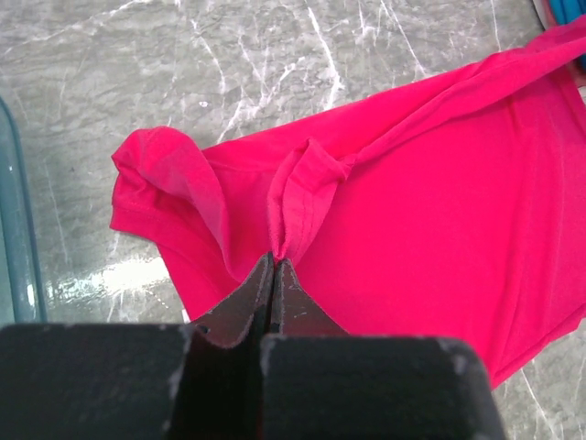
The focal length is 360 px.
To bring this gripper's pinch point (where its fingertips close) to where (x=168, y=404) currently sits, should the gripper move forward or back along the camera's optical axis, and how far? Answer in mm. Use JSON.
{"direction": "back", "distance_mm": 117}

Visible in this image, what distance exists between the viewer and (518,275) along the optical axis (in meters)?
0.383

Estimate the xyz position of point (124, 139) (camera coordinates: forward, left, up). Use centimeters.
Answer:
(31.4, 14.8, 7.3)

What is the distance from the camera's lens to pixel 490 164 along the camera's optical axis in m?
0.411

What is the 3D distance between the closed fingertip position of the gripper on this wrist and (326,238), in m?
0.193

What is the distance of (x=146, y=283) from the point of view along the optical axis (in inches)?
11.56

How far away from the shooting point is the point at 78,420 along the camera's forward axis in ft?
0.094

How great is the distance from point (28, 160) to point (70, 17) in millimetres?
142

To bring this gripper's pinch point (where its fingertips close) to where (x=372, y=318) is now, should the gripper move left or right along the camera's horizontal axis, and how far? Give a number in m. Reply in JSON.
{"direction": "right", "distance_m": 0.081}

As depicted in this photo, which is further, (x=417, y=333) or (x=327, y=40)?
(x=327, y=40)

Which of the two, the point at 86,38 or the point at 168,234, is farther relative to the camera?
the point at 86,38

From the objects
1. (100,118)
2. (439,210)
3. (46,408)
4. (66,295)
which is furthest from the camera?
(439,210)

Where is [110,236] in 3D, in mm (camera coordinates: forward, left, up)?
(294, 150, -11)

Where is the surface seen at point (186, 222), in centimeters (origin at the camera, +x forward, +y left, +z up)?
(30.0, 8.8, 0.0)

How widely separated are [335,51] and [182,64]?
166 mm

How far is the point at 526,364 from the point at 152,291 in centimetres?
38.0

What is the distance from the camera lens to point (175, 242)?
29.6 centimetres

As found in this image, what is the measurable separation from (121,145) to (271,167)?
0.416 ft

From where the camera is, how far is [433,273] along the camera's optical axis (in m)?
0.360

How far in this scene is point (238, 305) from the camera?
0.092 meters

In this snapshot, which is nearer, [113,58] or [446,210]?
[113,58]

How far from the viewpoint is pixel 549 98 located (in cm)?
46.1

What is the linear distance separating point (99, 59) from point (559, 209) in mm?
521

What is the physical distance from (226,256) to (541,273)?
34.9 centimetres

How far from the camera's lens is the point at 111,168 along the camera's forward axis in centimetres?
30.6

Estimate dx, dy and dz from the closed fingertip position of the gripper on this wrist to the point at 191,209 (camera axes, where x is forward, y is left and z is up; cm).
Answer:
(15.2, 7.8, 2.8)

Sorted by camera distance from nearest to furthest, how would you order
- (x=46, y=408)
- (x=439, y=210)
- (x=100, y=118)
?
(x=46, y=408), (x=100, y=118), (x=439, y=210)
